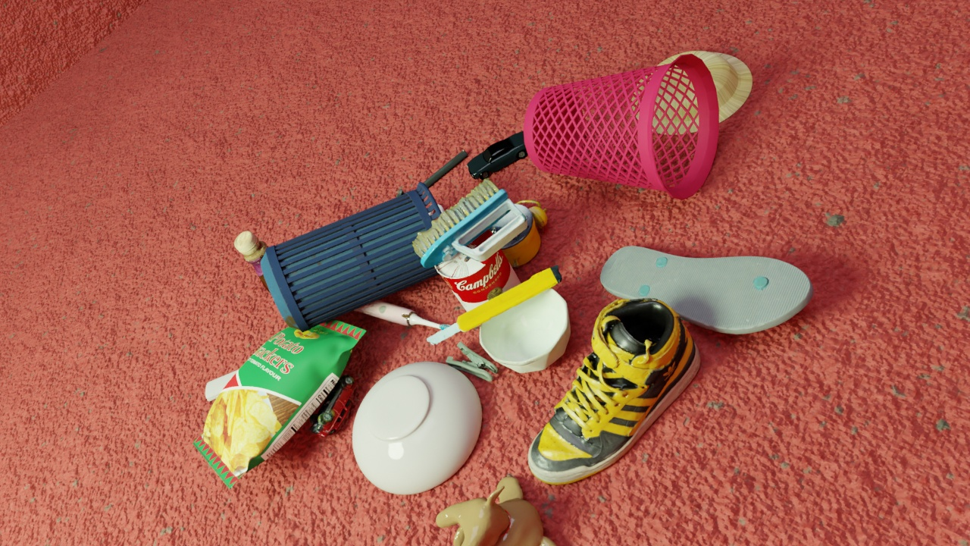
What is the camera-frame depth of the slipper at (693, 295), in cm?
83.2
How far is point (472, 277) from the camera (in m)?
0.886
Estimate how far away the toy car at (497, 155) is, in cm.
113.3
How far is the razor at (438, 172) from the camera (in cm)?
117.9
